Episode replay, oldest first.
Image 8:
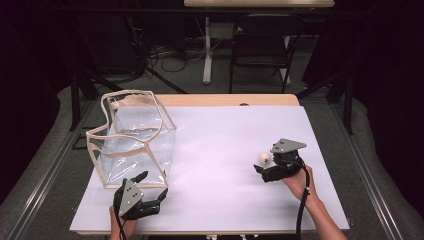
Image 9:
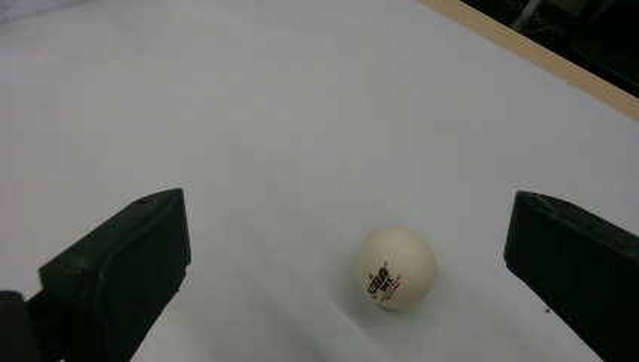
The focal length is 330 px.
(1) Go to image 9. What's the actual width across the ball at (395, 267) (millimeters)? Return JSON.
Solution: {"answer_mm": 37}
